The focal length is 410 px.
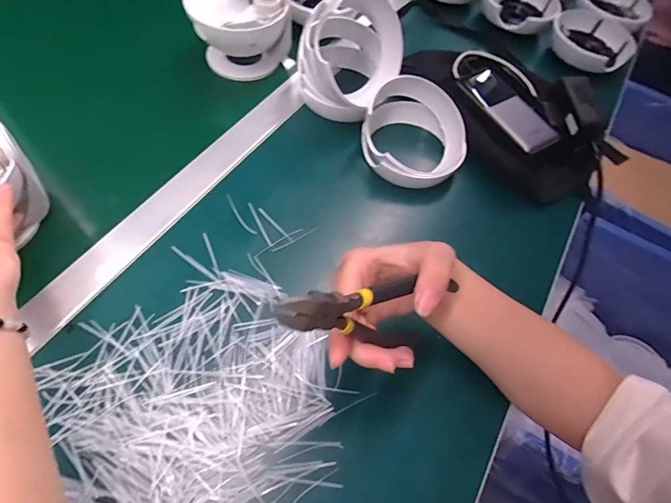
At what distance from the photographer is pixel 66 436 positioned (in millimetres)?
293

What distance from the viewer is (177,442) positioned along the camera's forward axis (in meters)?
0.298

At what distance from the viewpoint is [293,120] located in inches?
19.53

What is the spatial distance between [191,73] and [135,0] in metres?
0.117

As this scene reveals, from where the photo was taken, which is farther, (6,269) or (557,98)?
(557,98)

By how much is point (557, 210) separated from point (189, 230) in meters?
0.415

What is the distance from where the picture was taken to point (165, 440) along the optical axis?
298 millimetres

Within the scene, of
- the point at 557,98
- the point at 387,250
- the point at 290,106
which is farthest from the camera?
the point at 290,106

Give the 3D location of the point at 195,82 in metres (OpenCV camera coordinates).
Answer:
(-0.204, -0.248, 0.598)

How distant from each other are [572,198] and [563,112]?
0.102 metres

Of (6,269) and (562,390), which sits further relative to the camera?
(562,390)

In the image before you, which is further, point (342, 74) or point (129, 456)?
point (342, 74)

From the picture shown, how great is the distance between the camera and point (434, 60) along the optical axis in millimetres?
543

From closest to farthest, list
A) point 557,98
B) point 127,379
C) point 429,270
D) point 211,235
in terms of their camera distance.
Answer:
1. point 429,270
2. point 127,379
3. point 211,235
4. point 557,98

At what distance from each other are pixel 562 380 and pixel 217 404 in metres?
0.268

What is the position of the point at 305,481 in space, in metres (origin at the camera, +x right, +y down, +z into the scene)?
(-0.022, 0.167, 0.297)

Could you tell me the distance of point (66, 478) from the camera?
0.918 ft

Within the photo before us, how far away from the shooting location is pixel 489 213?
0.499 metres

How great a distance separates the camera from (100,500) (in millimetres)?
276

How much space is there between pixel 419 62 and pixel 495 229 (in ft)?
0.799

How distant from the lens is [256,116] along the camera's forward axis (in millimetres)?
513

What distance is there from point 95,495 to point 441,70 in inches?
22.71

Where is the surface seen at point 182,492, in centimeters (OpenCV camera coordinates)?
(-10.7, 16.7, 28.4)
